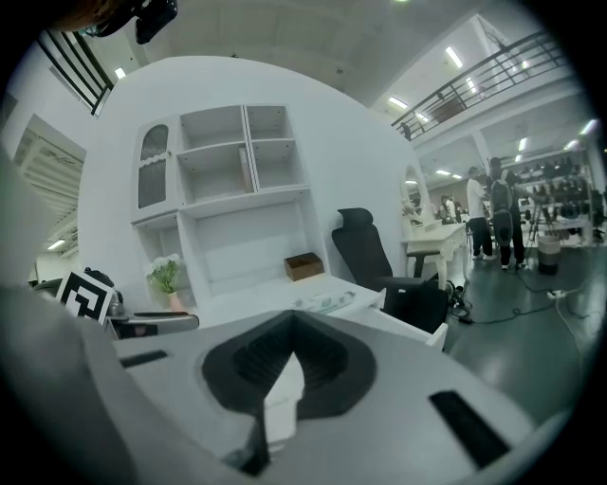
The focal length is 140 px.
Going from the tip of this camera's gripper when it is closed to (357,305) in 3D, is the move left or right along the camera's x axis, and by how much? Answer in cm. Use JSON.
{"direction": "right", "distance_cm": 18.6}

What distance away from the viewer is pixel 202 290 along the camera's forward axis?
644 mm

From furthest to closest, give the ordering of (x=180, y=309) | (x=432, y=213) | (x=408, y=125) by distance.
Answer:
(x=408, y=125), (x=432, y=213), (x=180, y=309)

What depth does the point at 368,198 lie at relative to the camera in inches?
45.60

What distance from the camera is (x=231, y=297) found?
27.60 inches

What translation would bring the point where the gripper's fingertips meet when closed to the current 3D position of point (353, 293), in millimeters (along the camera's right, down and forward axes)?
(182, 118, 335)

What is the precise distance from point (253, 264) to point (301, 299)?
1.695 feet

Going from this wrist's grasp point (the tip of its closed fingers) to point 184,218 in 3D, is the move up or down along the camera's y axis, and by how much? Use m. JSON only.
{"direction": "up", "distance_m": 0.169}

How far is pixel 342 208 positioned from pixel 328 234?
242 millimetres

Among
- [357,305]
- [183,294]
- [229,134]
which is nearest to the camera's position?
[357,305]

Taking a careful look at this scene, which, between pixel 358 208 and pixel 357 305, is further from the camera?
pixel 358 208

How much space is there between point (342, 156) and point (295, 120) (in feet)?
1.631

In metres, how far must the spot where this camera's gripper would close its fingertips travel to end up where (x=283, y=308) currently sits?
0.444

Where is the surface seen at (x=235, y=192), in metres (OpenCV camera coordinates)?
(-0.409, -0.311, 0.843)

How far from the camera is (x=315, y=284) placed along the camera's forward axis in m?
0.669

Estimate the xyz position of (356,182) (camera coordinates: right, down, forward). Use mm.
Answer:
(476, -503, 1120)

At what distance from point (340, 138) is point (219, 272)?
4.690 feet

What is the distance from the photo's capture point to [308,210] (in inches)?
32.67

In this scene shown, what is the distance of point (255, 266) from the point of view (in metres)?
0.870

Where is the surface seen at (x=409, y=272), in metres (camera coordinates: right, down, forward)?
(1.156, 0.328, 1.288)

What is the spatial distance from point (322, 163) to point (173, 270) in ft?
3.795

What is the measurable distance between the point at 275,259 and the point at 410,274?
54.75 inches

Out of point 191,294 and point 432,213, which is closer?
point 191,294

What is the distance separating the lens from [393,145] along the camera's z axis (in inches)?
54.38

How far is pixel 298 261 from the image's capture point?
867 mm

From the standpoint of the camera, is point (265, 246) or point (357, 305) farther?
point (265, 246)

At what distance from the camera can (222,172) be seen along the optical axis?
0.816 meters
